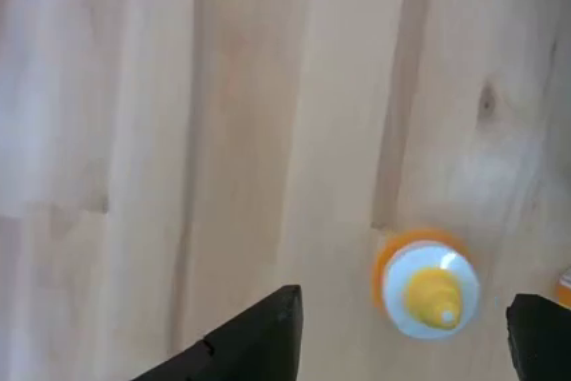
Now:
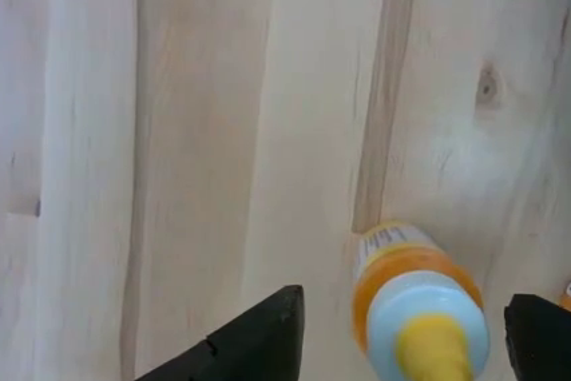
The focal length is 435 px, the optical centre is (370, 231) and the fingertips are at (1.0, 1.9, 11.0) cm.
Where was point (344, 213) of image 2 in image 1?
[364, 211]
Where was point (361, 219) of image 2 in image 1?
[379, 217]
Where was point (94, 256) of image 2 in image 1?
[150, 247]
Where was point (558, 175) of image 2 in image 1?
[550, 178]
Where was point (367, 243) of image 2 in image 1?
[384, 237]
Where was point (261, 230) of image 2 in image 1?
[293, 227]
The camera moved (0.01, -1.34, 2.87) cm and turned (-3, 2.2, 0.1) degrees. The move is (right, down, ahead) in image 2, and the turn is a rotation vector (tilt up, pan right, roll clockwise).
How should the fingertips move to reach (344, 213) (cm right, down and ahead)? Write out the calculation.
Same point in image 1: (364, 211)
Lens distortion: small
With the camera's turn undone = (364, 211) rotated by (3, -2.2, -0.1) degrees = (347, 188)
Shift in y = 188 − 213 = -25 px
Pixels from centre = 188 − 231 = -43 px
Depth = (focal length × move down − pixels from centre × move ahead) ÷ shift = (435 × (-1.34) − (-43) × 2.87) ÷ (-25) = (-582.9 − (-123.41)) ÷ (-25) = -459.49 ÷ (-25) = 18.4 cm
Right of the camera = (x − centre x) × depth ÷ focal length = (344 − 370) × 18.4 ÷ 435 = -1.1 cm
Down from the camera = (y − centre y) × depth ÷ focal length = (213 − 231) × 18.4 ÷ 435 = -0.8 cm
From the fingertips = (right, down, depth) − fingertips = (-1.1, -0.8, 18.4) − (1.0, 1.9, 11.0) = (-2.1, -2.7, 7.4) cm
Between the fingers? no
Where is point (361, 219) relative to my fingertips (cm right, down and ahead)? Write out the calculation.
Same point in image 1: (379, 217)
Lens distortion: small
With the camera's turn undone = (379, 217) rotated by (3, -2.2, -0.1) degrees = (362, 194)
Shift in y = 194 − 219 = -25 px
Pixels from centre = 194 − 231 = -37 px
Depth = (focal length × move down − pixels from centre × move ahead) ÷ shift = (435 × (-1.34) − (-37) × 2.87) ÷ (-25) = (-582.9 − (-106.19)) ÷ (-25) = -476.71 ÷ (-25) = 19.1 cm
Right of the camera = (x − centre x) × depth ÷ focal length = (361 − 370) × 19.1 ÷ 435 = -0.4 cm
Down from the camera = (y − centre y) × depth ÷ focal length = (219 − 231) × 19.1 ÷ 435 = -0.5 cm
From the fingertips = (right, down, depth) − fingertips = (-0.4, -0.5, 19.1) − (1.0, 1.9, 11.0) = (-1.4, -2.4, 8.1) cm
Between the fingers? no
